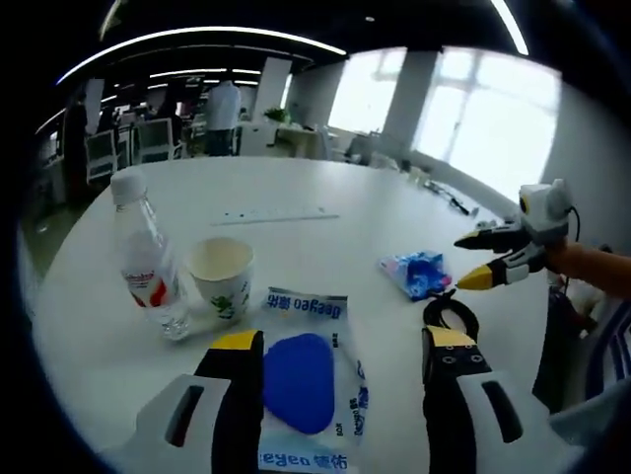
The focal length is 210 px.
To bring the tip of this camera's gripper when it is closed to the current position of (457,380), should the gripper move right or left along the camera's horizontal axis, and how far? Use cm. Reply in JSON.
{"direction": "right", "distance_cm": 4.9}

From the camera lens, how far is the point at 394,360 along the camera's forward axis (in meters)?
0.219

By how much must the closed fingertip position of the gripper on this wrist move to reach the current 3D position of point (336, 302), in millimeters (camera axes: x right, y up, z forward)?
(4, -23, 128)

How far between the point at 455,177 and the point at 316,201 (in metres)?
2.219

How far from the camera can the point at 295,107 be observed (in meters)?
5.007

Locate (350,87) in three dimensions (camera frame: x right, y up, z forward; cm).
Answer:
(29.0, 308.7, 329.9)

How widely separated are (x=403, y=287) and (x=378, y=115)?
3442 mm

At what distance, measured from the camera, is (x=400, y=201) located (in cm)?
76.2

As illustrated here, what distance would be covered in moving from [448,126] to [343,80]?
8.831 ft

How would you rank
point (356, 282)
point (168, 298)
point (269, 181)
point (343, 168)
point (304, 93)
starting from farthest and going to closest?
point (304, 93) → point (343, 168) → point (269, 181) → point (356, 282) → point (168, 298)

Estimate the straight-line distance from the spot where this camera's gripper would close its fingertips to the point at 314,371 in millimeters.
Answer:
98

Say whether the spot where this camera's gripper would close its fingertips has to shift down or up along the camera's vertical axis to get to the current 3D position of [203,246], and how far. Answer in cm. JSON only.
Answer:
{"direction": "up", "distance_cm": 4.7}

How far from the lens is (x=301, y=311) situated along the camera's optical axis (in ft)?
0.780

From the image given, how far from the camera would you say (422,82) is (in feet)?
6.833

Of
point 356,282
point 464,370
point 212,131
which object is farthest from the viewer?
point 212,131

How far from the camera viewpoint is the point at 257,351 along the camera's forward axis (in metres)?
0.086

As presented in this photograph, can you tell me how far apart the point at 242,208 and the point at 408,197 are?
686 millimetres

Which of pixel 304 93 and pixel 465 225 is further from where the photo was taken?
pixel 304 93

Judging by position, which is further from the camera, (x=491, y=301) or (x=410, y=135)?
(x=410, y=135)

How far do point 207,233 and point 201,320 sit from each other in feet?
0.617

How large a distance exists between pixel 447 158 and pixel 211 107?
2.878 meters

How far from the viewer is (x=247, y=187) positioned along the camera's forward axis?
545 millimetres

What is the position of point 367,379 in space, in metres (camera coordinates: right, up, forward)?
(0.034, -0.149, 0.193)

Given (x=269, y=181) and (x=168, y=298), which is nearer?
(x=168, y=298)

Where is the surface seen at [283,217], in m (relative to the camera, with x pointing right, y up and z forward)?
(-0.113, 0.056, 0.442)

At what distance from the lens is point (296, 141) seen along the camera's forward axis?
3.386m

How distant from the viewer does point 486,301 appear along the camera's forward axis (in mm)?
357
